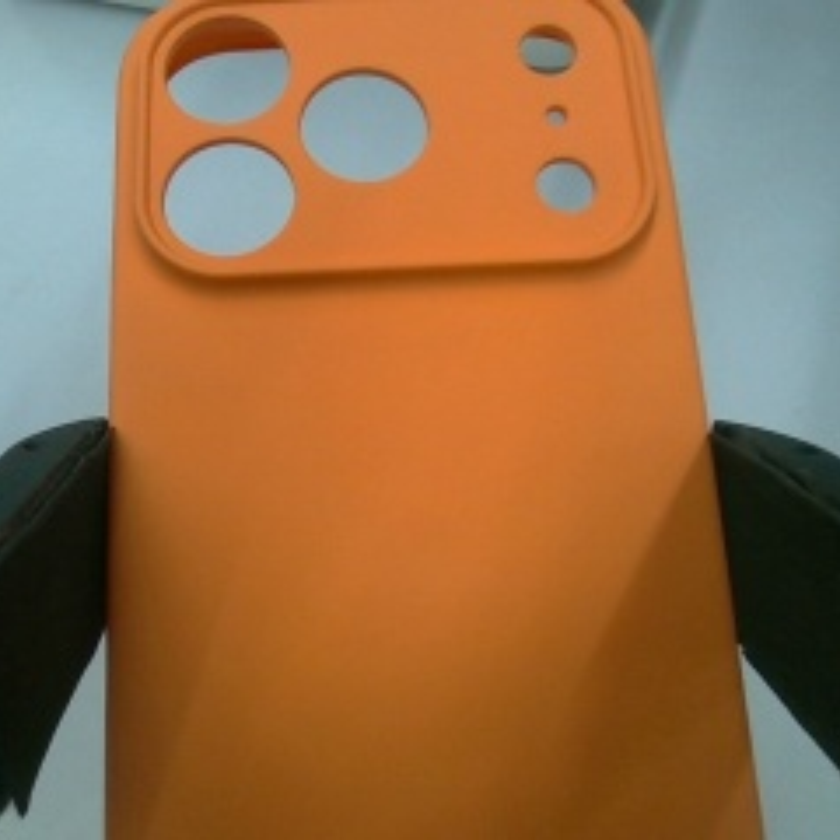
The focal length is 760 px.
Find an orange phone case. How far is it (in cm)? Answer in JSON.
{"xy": [425, 652], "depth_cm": 7.8}
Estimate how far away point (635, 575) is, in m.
0.080
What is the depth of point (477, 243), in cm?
8.6
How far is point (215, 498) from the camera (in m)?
0.082
